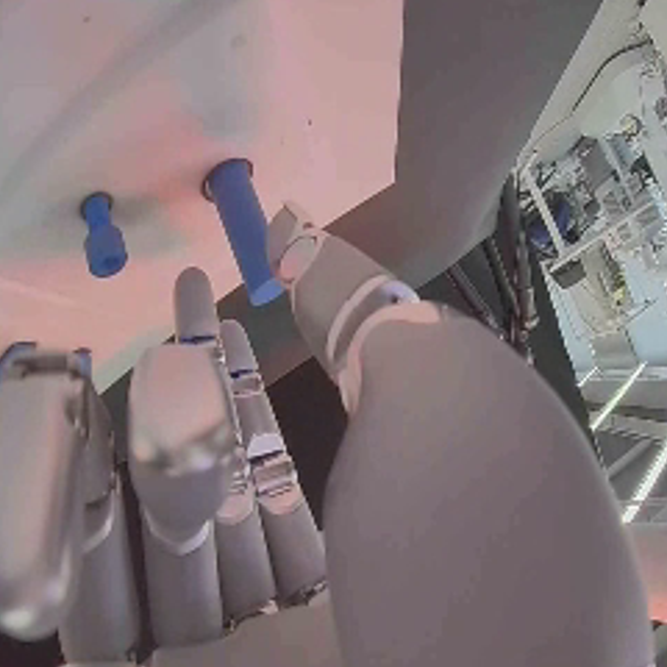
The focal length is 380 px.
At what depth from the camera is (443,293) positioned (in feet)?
2.14

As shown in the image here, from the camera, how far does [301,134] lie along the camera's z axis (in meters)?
0.15

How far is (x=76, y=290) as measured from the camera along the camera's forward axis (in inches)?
5.54

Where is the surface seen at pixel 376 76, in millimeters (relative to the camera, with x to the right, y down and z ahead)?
(17, -87, 146)

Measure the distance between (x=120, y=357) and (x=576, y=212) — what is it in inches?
141.25

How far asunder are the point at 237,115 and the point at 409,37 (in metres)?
0.07

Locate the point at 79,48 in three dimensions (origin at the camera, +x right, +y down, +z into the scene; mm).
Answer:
(-61, -56, 70)

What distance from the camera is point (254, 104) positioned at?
12.4 centimetres

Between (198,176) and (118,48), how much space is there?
0.06 m

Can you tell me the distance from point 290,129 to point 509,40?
0.12 metres

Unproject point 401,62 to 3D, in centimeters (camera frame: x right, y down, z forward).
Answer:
(2.8, -9.3, 14.6)

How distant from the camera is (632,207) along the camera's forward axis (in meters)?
2.59

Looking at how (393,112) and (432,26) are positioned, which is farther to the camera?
(393,112)

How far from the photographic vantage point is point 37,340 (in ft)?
0.48

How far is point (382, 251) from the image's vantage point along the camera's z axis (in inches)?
14.18

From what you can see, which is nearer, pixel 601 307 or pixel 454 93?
pixel 454 93

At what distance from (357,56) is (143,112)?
7.9 centimetres

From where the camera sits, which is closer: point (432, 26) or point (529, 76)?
point (432, 26)

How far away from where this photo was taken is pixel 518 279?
2.015 feet

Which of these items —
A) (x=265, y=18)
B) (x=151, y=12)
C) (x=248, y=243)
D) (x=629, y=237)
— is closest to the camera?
(x=151, y=12)

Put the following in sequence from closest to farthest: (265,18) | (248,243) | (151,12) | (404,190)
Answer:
1. (151,12)
2. (265,18)
3. (248,243)
4. (404,190)

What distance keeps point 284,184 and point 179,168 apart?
6.0cm

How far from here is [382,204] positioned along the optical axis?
0.867ft
